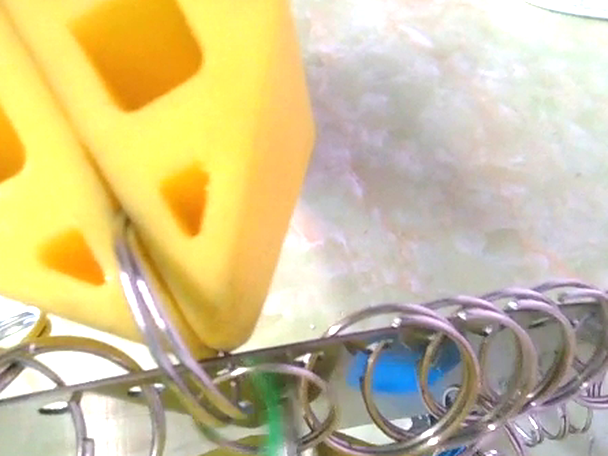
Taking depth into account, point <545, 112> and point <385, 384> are 24.5 centimetres apart.
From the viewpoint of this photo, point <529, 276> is 23.3 centimetres away.
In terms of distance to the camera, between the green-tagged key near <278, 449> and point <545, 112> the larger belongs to point <545, 112>.
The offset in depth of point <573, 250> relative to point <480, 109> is -5.4 centimetres.
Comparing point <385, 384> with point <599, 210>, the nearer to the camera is point <385, 384>.
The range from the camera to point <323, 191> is 26.8 centimetres.
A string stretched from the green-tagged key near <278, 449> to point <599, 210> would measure 22.9 centimetres.
